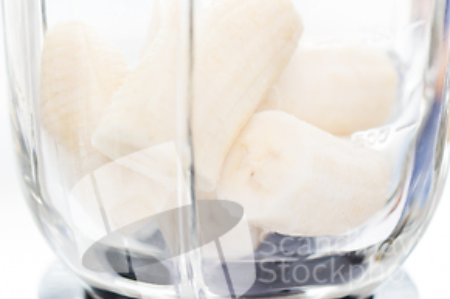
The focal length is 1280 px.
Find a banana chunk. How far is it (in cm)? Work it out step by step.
Location: (218, 79)
Endpoints: (114, 158), (292, 5)
Apparent span = √((292 - 114)² + (158 - 5)²) = 235 px
True span ≈ 6.8 cm
Depth = focal length × true span / apparent span = 1280 × 6.8 / 235 = 37.0 cm
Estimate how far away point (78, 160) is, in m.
0.393
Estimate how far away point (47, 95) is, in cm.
39.4
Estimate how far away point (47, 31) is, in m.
0.396
